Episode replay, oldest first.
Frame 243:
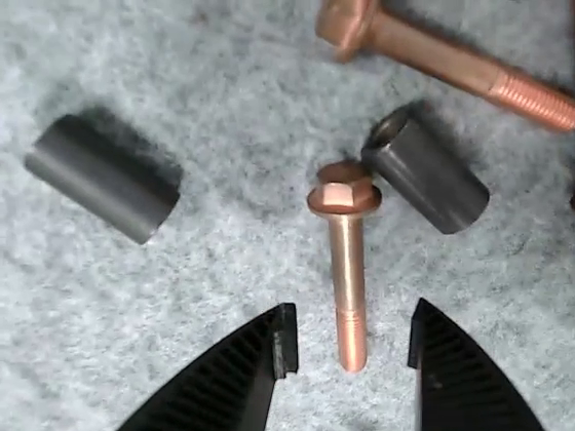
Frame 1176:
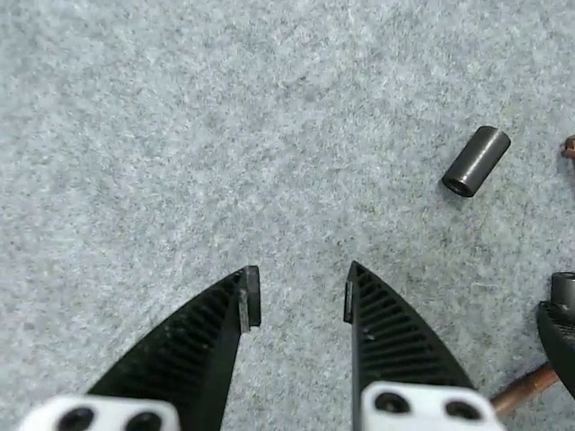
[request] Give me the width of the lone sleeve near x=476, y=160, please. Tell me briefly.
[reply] roughly 1.5 centimetres
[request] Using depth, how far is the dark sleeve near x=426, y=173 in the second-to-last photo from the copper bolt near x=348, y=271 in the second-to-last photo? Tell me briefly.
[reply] Best guess: 3.5 centimetres.
